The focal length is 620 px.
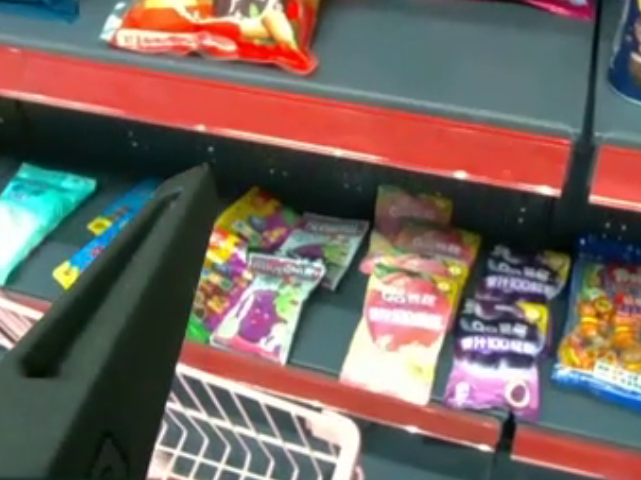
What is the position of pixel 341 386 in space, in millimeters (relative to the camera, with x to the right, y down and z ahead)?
(28, 173, 747)

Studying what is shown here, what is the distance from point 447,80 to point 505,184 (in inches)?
3.70

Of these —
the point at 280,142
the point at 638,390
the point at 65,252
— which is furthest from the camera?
the point at 65,252

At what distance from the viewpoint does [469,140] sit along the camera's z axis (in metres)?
0.421

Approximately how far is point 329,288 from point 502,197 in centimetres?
26.7

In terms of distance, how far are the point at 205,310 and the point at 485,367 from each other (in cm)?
35.7

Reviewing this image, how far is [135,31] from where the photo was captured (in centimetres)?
51.8

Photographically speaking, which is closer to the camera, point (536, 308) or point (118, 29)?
point (118, 29)

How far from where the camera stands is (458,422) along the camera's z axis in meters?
0.706

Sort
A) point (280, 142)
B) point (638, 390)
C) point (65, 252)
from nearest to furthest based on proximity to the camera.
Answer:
point (280, 142) < point (638, 390) < point (65, 252)

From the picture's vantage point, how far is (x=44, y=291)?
3.005ft

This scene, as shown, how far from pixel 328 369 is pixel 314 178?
12.25 inches

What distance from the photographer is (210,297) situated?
0.835m

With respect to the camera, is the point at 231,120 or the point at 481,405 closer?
the point at 231,120

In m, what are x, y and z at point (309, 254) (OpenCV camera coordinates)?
(-0.011, 0.019, 0.866)

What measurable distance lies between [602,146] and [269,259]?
530 mm

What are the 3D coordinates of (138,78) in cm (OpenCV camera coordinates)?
(-13.8, -12.6, 50.7)

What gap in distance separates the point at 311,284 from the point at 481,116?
0.436 meters

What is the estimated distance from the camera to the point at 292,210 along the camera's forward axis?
1000 millimetres

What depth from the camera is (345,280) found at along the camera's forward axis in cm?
85.0

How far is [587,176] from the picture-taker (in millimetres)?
412

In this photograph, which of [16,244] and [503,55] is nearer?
[503,55]

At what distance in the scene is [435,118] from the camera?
428mm
